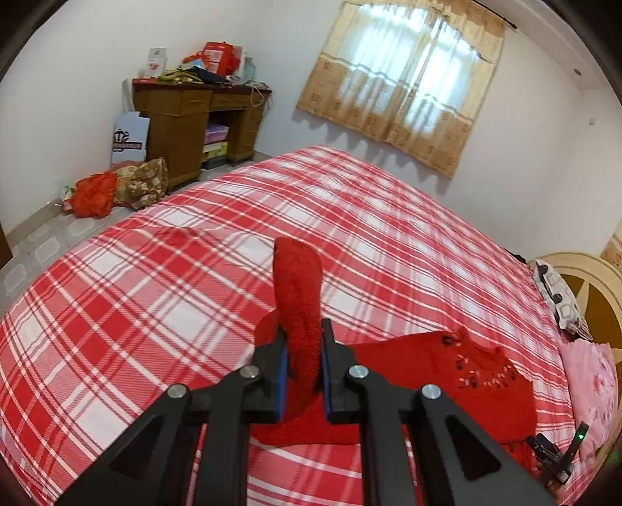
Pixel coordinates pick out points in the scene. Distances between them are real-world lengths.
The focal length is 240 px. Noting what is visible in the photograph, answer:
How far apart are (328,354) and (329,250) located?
36.5cm

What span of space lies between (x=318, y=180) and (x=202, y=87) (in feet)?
3.784

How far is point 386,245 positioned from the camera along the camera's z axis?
54.1 cm

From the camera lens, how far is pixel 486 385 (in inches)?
11.95

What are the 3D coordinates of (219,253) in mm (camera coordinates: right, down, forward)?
(-125, -18, 337)

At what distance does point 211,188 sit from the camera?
48.9cm

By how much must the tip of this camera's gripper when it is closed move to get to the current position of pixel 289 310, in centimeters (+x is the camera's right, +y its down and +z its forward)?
(-0.6, -1.6, -3.4)

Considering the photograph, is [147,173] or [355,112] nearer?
[147,173]

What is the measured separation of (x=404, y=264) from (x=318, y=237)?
210mm

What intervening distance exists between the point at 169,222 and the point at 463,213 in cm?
226.8

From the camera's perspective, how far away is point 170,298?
256 mm

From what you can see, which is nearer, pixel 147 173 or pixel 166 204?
pixel 166 204

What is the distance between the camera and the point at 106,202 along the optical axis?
107.4cm

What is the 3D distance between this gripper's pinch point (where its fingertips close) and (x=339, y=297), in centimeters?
24.5

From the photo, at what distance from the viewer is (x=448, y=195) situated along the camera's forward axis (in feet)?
5.855

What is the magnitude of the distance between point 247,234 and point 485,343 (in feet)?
1.801

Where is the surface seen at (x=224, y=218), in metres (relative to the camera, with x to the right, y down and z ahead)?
(-0.143, -0.084, 0.405)

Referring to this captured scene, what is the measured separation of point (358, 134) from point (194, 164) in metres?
1.375

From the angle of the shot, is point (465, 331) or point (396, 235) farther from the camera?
point (396, 235)

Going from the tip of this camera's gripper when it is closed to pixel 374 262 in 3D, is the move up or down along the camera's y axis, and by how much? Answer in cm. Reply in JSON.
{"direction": "up", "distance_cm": 4.0}

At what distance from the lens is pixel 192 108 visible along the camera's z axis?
114.1 cm

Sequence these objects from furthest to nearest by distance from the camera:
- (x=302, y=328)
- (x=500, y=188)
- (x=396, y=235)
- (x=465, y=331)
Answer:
(x=500, y=188)
(x=396, y=235)
(x=465, y=331)
(x=302, y=328)

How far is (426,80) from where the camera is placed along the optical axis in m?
1.292

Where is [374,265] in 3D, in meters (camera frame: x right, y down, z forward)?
(0.140, 0.001, 0.462)

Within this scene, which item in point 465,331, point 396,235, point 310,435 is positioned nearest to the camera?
point 310,435

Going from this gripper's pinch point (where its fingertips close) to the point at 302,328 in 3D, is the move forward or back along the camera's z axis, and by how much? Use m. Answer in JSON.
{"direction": "back", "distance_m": 0.037}

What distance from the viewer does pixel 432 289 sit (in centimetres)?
46.6
